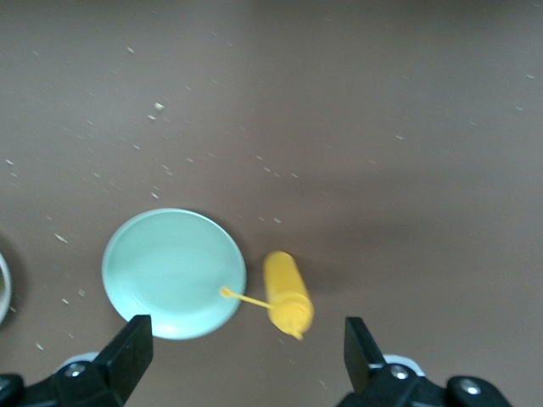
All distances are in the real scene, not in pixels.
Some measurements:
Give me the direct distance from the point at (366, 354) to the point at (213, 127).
~393 millimeters
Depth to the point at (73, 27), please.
~416 millimeters
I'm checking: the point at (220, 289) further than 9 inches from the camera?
yes
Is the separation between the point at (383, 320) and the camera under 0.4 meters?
no
